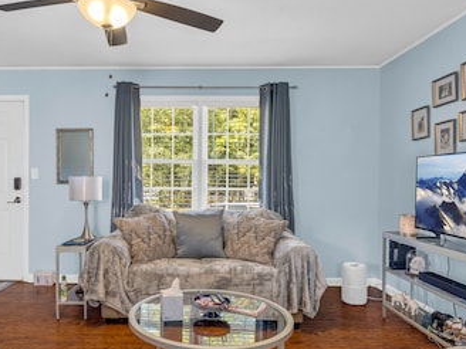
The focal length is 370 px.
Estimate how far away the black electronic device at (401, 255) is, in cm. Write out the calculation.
Endpoints: (396, 241), (396, 270)
True span ≈ 24.2 cm
Apparent span = 270 − 241 = 29 px
Distance = focal length × true span / apparent span = 370 × 24.2 / 29 = 308.8 cm
